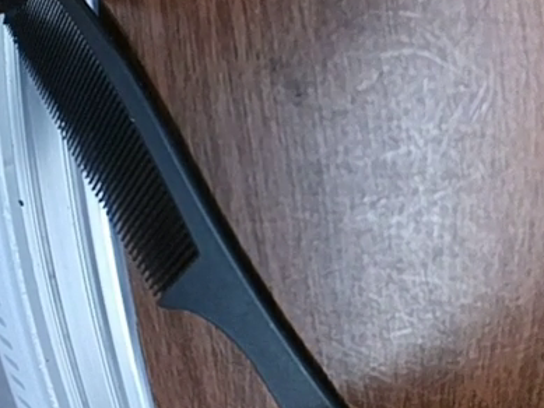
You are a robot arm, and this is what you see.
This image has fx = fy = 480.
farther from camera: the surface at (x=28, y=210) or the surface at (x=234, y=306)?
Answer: the surface at (x=28, y=210)
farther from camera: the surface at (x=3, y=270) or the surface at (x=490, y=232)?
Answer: the surface at (x=3, y=270)
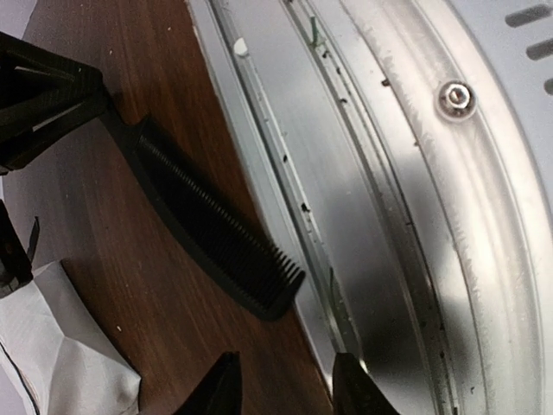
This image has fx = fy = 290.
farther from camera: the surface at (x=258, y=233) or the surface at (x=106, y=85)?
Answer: the surface at (x=106, y=85)
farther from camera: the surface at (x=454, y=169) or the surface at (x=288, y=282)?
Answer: the surface at (x=288, y=282)
